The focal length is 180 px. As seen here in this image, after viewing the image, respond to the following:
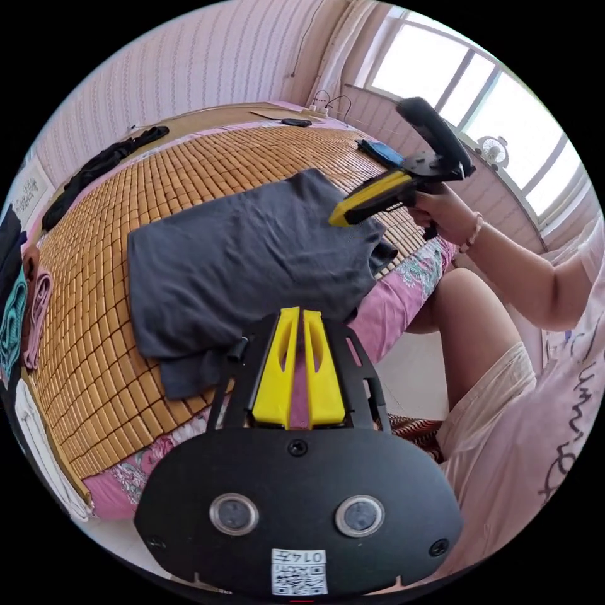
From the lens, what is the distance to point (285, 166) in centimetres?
39.2

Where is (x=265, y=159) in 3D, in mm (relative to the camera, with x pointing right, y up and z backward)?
(-113, 425, -393)

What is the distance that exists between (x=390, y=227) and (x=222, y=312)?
395 mm

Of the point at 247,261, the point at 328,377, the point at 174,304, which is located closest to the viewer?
the point at 328,377

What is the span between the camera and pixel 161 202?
268 mm

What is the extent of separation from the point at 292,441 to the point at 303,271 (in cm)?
23.4

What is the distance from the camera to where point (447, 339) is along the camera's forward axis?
0.333 m

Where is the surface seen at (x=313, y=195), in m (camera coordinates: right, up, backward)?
(0.018, 0.240, -0.333)

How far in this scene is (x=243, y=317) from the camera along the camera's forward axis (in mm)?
218

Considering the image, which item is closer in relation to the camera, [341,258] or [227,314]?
[227,314]

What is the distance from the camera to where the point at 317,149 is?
485 mm

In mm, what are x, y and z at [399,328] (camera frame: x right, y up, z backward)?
(171, -36, -292)

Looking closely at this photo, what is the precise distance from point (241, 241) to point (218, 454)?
278mm

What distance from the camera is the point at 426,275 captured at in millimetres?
348

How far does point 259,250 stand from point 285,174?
0.936 ft

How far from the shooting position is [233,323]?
213 millimetres

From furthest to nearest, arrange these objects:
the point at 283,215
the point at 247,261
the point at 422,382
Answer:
the point at 422,382, the point at 283,215, the point at 247,261

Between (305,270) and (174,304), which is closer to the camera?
(174,304)

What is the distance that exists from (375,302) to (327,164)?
1.543 feet

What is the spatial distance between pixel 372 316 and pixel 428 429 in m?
0.391

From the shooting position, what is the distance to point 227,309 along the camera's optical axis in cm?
21.7

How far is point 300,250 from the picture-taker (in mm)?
276

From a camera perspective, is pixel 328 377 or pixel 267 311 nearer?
pixel 328 377
